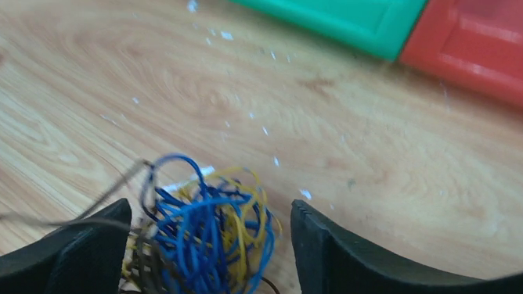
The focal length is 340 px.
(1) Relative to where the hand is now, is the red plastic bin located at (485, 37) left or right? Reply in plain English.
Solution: Right, judging by the image.
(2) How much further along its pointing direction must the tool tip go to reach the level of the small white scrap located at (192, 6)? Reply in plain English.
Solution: 17.3 centimetres forward.
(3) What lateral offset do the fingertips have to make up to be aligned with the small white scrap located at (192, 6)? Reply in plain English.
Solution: 1.9 centimetres left to line up with the small white scrap located at (192, 6).
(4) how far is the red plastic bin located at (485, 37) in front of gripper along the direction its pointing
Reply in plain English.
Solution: 6.2 centimetres from the fingertips.
